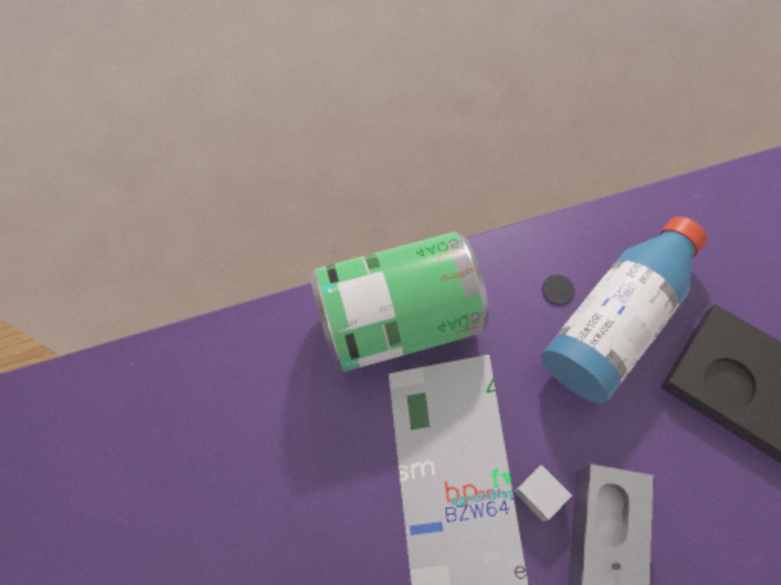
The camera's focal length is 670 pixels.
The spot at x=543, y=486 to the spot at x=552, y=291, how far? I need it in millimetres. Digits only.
148
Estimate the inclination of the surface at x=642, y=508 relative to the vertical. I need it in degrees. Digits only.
90
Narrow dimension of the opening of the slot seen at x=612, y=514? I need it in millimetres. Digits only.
20
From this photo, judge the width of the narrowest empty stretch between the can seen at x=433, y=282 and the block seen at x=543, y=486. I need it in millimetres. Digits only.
96
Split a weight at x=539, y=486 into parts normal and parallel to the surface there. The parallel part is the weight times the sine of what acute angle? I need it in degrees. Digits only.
0
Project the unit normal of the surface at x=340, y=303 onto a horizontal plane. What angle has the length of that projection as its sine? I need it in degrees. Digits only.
8
